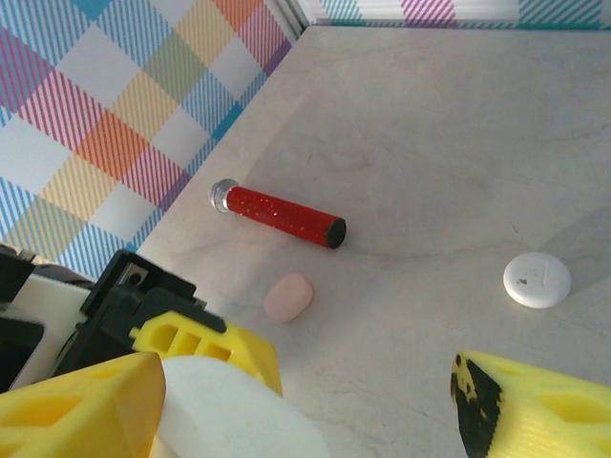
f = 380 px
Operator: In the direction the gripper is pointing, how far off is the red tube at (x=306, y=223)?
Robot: 0.337 m
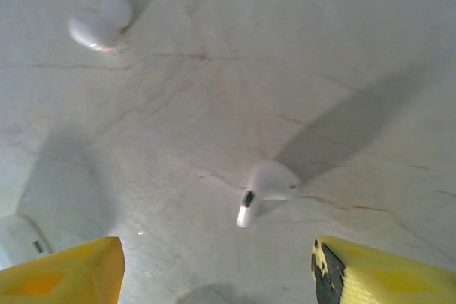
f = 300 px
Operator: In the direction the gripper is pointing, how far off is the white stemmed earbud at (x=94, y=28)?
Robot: 0.056 m
